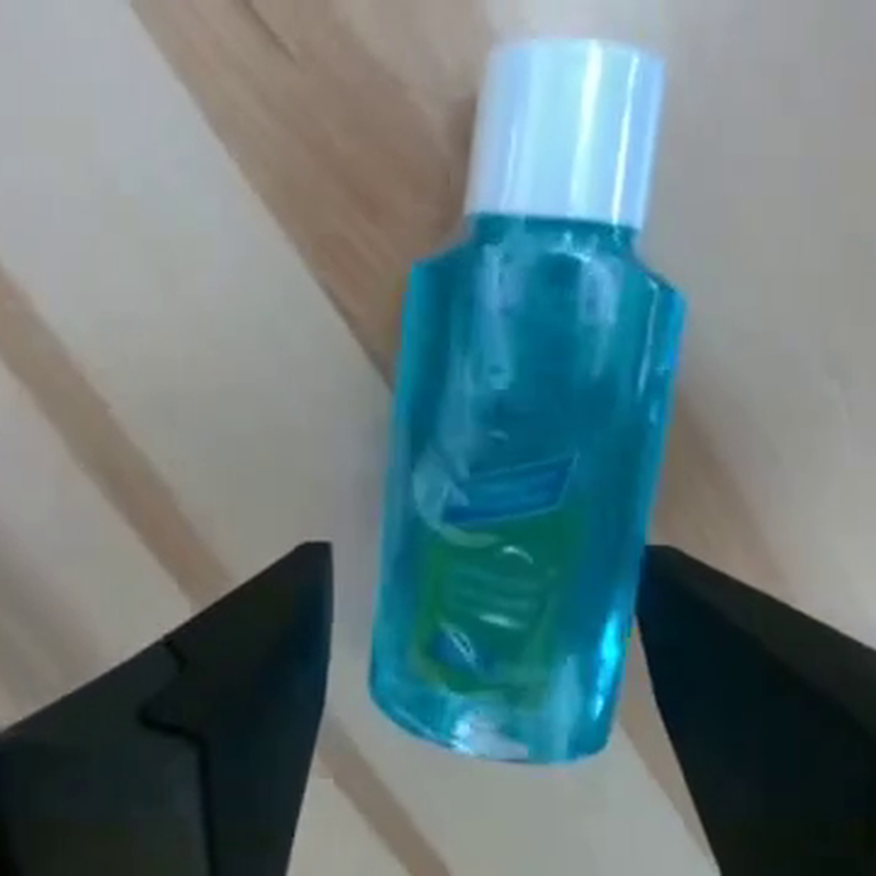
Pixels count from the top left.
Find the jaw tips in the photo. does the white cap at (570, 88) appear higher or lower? The white cap at (570, 88) is higher in the photo.
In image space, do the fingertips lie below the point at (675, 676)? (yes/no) No.
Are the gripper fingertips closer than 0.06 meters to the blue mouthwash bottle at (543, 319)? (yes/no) Yes.
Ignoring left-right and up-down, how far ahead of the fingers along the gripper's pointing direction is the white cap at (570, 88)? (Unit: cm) Something like 0.7 centimeters.
